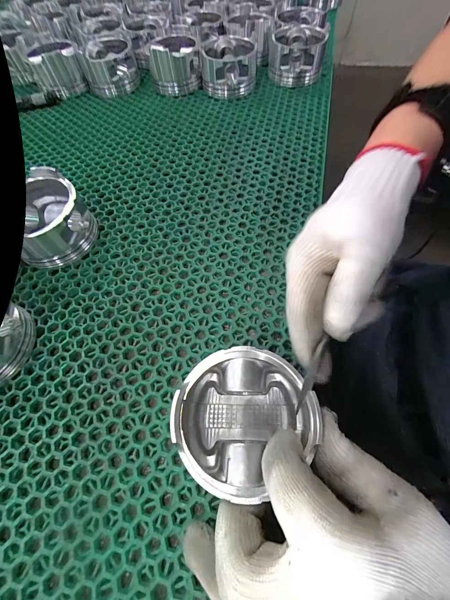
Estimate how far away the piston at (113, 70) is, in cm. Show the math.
Edges: (101, 36), (119, 96)
True size ≈ 9.6 cm
Size in pixels = √((119 − 101)² + (96 − 36)²) = 63 px
Focal length ≈ 260 px
Depth = focal length × true size / size in pixels = 260 × 9.6 / 63 = 39.6 cm
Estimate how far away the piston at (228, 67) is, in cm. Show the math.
Edges: (228, 35), (228, 99)
True size ≈ 9.3 cm
Size in pixels = 99 − 35 = 64 px
Depth = focal length × true size / size in pixels = 260 × 9.3 / 64 = 37.8 cm
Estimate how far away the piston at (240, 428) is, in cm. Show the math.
Edges: (243, 345), (243, 505)
True size ≈ 9.9 cm
Size in pixels = 505 − 345 = 160 px
Depth = focal length × true size / size in pixels = 260 × 9.9 / 160 = 16.1 cm
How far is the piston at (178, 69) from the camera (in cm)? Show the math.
Edges: (174, 34), (174, 97)
True size ≈ 9.4 cm
Size in pixels = 97 − 34 = 63 px
Depth = focal length × true size / size in pixels = 260 × 9.4 / 63 = 38.8 cm
